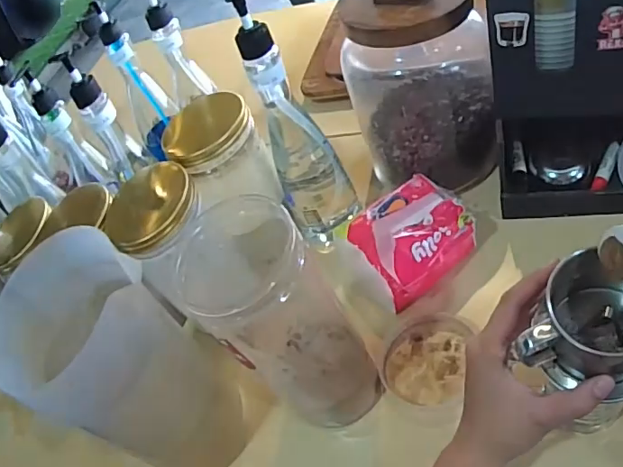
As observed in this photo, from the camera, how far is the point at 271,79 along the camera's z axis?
18.16 inches

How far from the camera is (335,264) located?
0.582 meters

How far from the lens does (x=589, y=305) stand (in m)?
0.322

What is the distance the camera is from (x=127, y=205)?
1.538ft

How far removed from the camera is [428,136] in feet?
1.799

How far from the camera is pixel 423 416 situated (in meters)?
0.445

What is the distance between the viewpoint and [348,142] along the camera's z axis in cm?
68.7

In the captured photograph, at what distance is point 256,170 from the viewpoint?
52.9 cm

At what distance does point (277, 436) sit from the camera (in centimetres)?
47.7

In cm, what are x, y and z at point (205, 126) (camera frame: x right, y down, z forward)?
(-13.0, -12.3, 64.0)
